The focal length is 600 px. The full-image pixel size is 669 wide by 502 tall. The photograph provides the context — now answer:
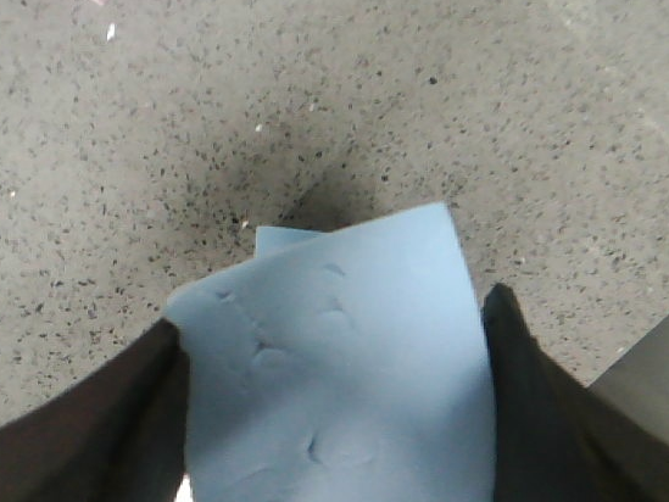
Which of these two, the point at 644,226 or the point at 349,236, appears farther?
the point at 644,226

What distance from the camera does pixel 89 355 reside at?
24.7cm

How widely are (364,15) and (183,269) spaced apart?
132 mm

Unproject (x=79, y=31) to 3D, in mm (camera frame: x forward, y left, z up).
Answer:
(249, 105, 91)

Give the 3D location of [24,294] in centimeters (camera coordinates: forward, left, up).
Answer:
(24.7, 12.4, -1.7)

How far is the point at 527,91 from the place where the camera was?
0.834ft

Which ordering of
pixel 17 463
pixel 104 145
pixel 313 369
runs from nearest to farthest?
pixel 17 463, pixel 313 369, pixel 104 145

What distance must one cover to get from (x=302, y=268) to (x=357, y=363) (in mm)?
19

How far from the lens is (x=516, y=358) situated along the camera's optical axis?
101mm

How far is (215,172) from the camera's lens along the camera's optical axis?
0.250 metres

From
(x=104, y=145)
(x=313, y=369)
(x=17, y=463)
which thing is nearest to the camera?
(x=17, y=463)

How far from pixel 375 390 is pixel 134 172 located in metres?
0.178

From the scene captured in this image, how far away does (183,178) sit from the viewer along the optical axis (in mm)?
249

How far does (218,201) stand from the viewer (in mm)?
250

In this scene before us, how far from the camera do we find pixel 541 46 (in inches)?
10.03

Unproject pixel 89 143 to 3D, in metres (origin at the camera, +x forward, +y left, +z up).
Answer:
(0.249, 0.100, 0.044)

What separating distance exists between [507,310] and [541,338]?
15.7 cm

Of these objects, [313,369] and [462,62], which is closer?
[313,369]

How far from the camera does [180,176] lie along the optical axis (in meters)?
0.249

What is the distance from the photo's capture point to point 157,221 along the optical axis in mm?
249

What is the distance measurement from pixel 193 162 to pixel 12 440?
186 millimetres

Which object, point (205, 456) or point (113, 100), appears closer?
point (205, 456)

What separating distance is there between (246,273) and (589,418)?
59 mm
